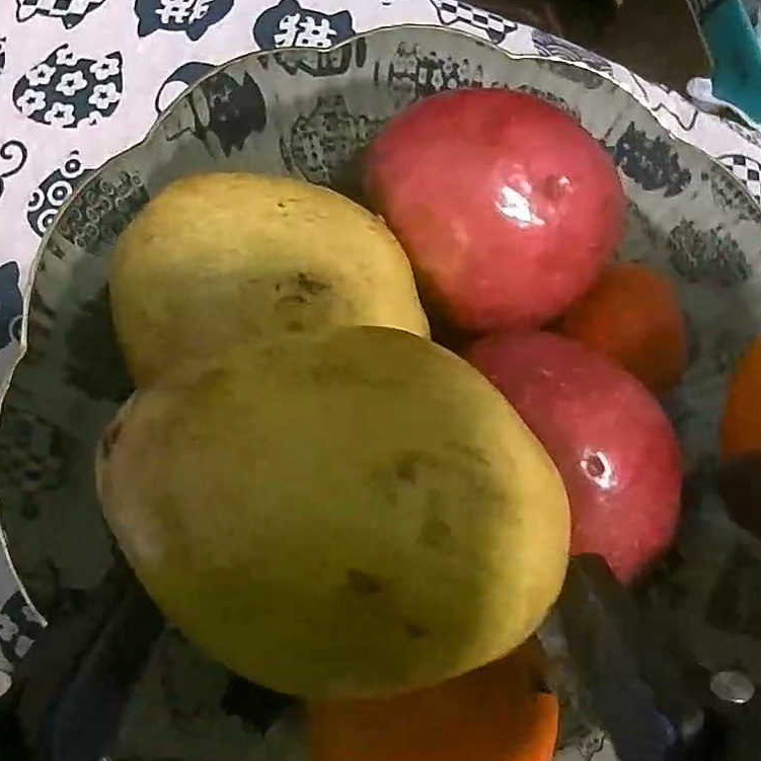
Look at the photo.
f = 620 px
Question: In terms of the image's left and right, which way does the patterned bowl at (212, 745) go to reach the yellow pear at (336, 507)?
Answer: right

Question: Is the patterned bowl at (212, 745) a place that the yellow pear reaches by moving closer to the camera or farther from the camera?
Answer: farther

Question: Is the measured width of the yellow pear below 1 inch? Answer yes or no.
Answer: no

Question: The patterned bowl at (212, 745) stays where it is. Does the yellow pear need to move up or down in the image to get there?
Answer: down

